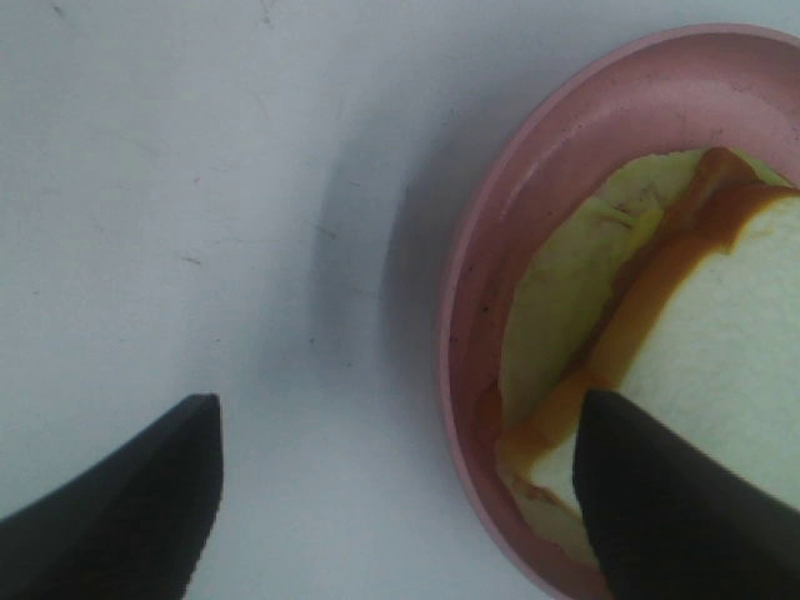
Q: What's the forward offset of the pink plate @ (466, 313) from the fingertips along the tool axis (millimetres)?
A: 95 millimetres more.
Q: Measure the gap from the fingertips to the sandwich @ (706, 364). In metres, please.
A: Estimated at 0.115 metres.
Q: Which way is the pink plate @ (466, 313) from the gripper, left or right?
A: From what I can see, right.
